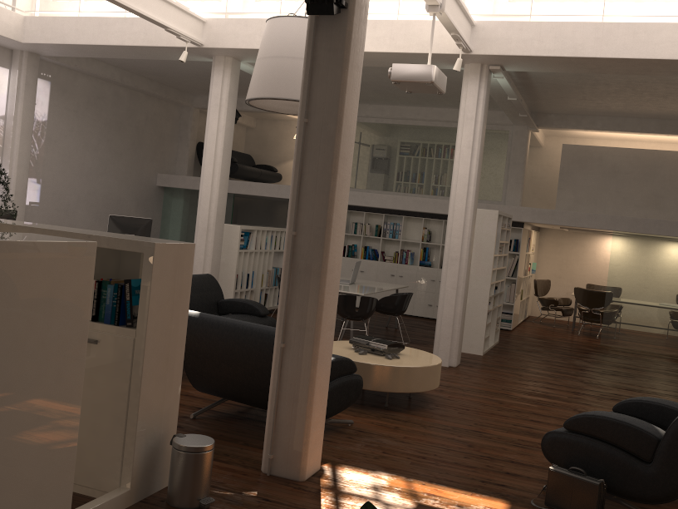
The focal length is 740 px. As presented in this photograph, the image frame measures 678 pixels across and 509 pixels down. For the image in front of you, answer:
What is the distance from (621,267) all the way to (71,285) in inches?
576

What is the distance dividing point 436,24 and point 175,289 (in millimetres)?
7550

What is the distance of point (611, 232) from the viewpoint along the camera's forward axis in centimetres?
1791

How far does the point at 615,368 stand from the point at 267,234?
7471 millimetres

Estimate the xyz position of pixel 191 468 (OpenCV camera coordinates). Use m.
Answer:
(-1.07, 1.56, 5.42)

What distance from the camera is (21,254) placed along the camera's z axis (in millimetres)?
4128

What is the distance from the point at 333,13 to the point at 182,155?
1610cm

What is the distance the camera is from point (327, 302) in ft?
20.5

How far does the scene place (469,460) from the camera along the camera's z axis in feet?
23.9

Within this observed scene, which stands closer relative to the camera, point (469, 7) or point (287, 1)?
point (469, 7)

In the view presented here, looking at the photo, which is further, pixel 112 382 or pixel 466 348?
pixel 466 348

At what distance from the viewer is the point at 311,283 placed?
6167 mm

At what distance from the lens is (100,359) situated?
5.46m

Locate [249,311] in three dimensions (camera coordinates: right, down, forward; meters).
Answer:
(-1.39, 0.89, 11.55)

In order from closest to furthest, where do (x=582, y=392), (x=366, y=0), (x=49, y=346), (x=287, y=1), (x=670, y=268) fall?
(x=49, y=346)
(x=366, y=0)
(x=582, y=392)
(x=287, y=1)
(x=670, y=268)

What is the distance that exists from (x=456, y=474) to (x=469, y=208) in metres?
6.04

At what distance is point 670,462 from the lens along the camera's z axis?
5.77 meters

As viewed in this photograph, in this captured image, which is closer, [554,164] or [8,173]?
[8,173]

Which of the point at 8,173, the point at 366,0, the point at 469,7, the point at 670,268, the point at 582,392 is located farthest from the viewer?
the point at 670,268

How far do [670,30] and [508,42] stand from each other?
2263 millimetres

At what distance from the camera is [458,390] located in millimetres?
10425

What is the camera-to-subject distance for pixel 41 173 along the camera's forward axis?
1653cm

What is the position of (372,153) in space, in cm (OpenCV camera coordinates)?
(89, -268, 1948)
